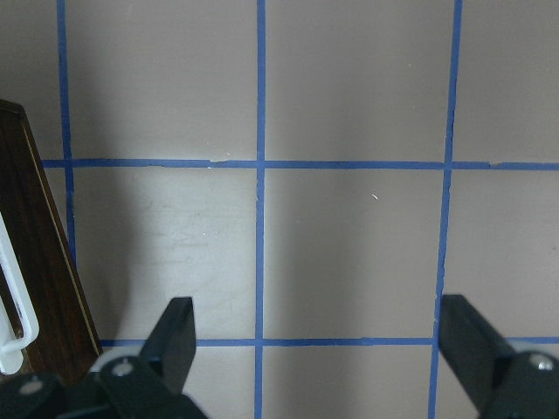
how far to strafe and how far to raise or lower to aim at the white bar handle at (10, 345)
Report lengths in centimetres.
Left: 25.4 centimeters, down: 11.8 centimeters.
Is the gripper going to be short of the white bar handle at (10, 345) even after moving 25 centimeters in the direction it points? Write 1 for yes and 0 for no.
0
